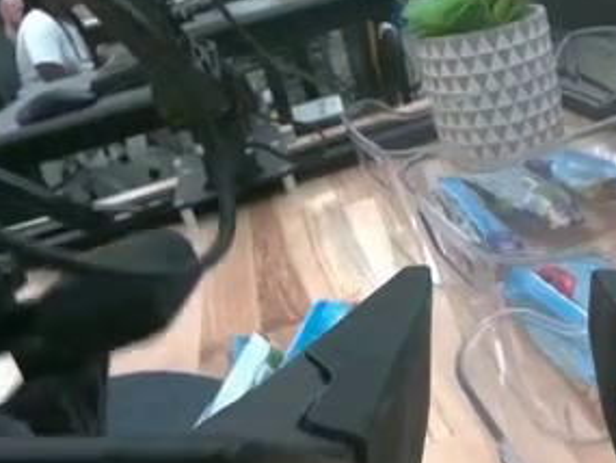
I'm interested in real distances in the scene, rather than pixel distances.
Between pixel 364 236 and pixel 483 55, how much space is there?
0.656 ft

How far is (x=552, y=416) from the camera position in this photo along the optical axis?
337 mm

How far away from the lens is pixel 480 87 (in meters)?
0.63

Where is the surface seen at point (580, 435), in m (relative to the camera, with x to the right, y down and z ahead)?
(0.127, 0.096, 0.320)

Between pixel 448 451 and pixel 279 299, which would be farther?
pixel 279 299

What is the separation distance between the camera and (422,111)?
31.61 inches

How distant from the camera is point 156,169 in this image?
2.901 feet

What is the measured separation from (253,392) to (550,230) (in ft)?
1.49

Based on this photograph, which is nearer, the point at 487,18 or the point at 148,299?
the point at 148,299

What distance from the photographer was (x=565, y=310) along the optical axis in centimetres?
35.7

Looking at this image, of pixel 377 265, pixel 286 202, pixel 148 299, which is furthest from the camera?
pixel 286 202

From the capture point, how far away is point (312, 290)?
0.54m

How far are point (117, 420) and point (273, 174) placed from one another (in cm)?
35.5

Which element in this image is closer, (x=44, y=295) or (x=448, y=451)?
(x=44, y=295)

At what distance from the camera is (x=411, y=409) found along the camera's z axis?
0.277 feet

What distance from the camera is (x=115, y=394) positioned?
19.25 inches

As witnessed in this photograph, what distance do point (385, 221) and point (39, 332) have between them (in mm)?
378

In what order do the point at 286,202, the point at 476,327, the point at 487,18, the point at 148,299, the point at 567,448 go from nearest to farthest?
the point at 148,299 → the point at 567,448 → the point at 476,327 → the point at 487,18 → the point at 286,202

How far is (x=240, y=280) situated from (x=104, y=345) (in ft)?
1.09

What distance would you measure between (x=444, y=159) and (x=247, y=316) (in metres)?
0.27

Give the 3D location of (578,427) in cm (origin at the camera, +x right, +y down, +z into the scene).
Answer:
(12.8, 9.3, 32.5)

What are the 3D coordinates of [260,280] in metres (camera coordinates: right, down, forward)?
(-0.035, 0.038, 0.589)

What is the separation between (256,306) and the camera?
1.797 feet
